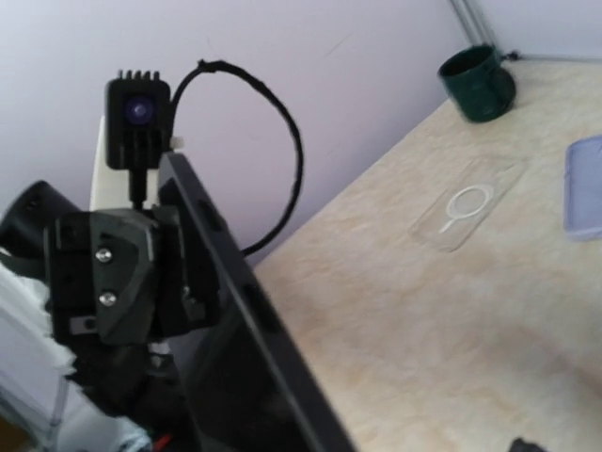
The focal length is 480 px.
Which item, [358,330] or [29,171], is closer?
[358,330]

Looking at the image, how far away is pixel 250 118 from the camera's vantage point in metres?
0.720

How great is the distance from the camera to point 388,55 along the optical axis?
2.545 feet

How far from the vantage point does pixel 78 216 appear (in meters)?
0.230

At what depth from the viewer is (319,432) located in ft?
0.269

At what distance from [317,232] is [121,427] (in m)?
0.394

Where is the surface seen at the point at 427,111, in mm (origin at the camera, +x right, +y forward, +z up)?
(236, 834, 206)

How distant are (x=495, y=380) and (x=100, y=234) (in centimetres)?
30.8

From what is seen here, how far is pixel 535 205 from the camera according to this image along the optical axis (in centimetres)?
47.1

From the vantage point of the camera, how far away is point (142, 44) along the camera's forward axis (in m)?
0.629

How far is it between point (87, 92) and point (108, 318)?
0.510 meters

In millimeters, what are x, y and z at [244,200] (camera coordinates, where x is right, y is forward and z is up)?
(-82, 753, 41)

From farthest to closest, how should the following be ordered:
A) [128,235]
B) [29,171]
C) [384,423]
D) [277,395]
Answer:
[29,171], [384,423], [128,235], [277,395]

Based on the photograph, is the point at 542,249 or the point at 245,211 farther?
the point at 245,211

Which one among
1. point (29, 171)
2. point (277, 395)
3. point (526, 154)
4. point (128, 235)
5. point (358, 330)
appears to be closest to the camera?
point (277, 395)

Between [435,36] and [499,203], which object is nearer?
[499,203]

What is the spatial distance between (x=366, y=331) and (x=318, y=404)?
0.411 metres

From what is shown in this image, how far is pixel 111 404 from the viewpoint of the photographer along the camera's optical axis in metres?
0.472

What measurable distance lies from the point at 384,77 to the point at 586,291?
53.1 centimetres

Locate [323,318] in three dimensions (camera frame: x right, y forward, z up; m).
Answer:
(0.031, 0.545, -0.106)

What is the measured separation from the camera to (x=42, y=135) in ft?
2.010

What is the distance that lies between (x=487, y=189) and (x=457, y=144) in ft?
0.447

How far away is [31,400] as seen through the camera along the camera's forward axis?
2.291 feet
